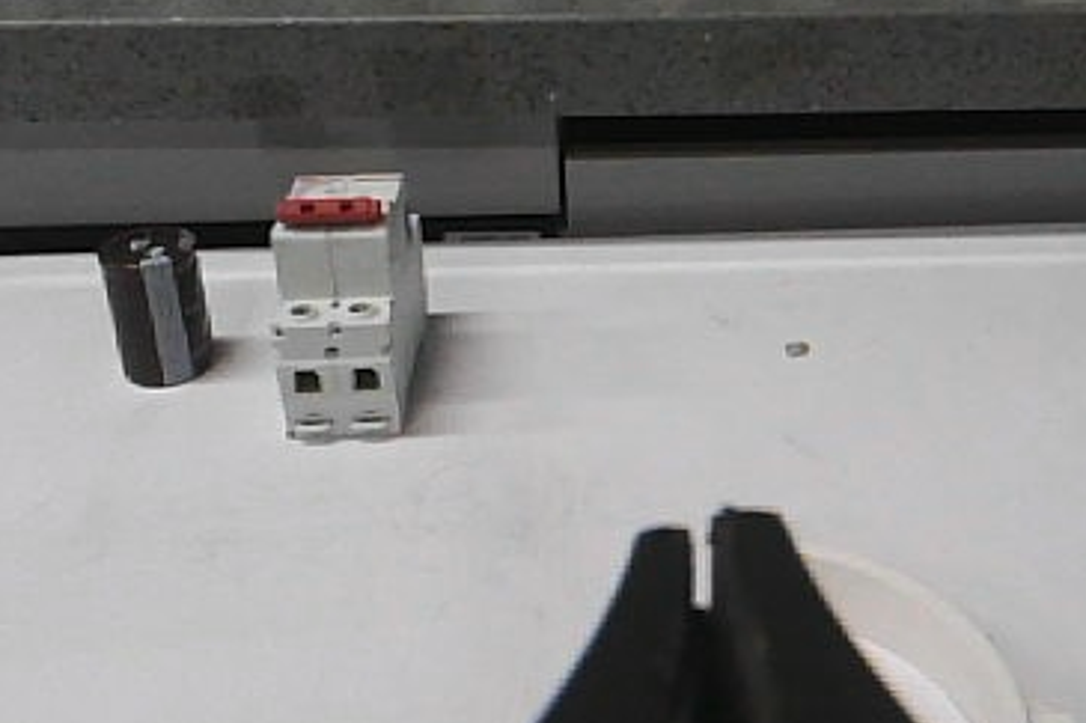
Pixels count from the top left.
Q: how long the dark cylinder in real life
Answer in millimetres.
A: Somewhere around 53 mm.
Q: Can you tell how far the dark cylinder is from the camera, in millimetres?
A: Somewhere near 476 mm.
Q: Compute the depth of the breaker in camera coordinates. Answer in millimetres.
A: The depth is 455 mm.
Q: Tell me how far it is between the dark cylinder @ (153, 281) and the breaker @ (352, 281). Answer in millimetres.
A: About 72 mm, straight-line.
